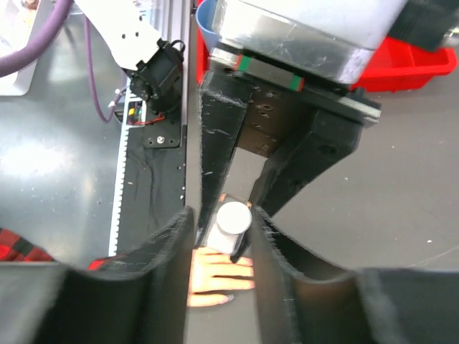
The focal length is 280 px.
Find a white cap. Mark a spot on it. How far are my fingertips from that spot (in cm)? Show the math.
Where the fingertips would meet: at (222, 212), depth ≈ 14.9 cm
White cap: at (233, 215), depth ≈ 13.6 cm
Ahead = object depth - fingertip depth = 13.6 - 14.9 = -1.3 cm
Right of the fingertips ≈ 0.6 cm
Down from the fingertips ≈ 0.0 cm
Straight-line distance = √(ahead² + right² + down²) = √((-1.3)² + 0.6² + 0.0²) = 1.4 cm
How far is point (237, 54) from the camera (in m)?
0.120
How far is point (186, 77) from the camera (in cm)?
57.0
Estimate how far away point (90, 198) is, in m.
0.507
